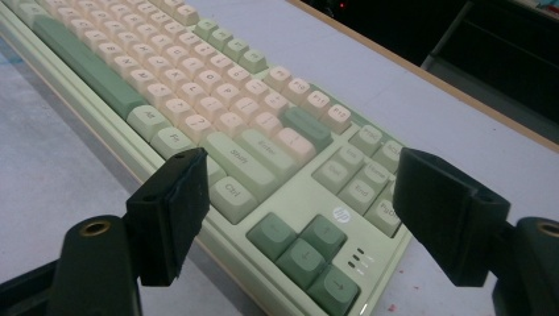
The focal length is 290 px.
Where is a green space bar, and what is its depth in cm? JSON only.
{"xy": [103, 80], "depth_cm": 17.8}
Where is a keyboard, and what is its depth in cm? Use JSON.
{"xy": [172, 88], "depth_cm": 19.4}
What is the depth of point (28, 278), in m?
0.059
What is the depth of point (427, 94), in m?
0.366
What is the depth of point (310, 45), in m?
0.374
